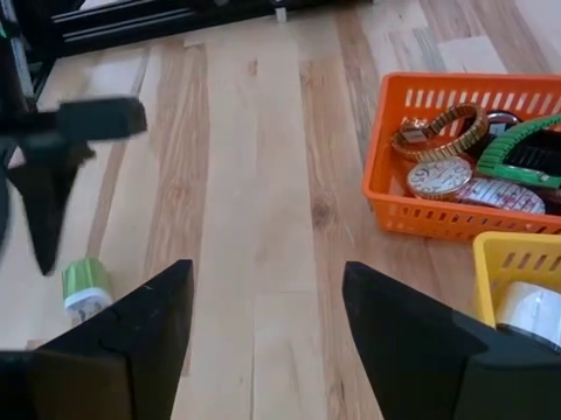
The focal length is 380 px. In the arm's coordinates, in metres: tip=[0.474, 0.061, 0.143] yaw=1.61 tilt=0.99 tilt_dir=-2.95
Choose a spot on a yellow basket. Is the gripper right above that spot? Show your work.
Yellow basket: pixel (555, 261)
Spot straight below the gripper: (309, 382)
Offset right in the image ≈ 0.138 m
Offset up in the image ≈ 0.045 m
Image right, in the arm's axes = (cos(yaw), sin(yaw)) = (cos(1.61), sin(1.61)) = (-0.039, 0.999)
Image up, in the arm's axes = (-sin(yaw), cos(yaw)) = (-0.999, -0.039)
Move = offset right × image right + offset up × image up = 0.138 × (-0.039, 0.999) + 0.045 × (-0.999, -0.039) = (-0.050, 0.136) m
New position = tip + move = (0.474, 0.061) + (-0.050, 0.136) = (0.424, 0.197) m
Length of the move = √((-0.050)² + 0.136²) = 0.145 m
Lined up (within 0.02 m)? 0.145 ≥ 0.02, so no
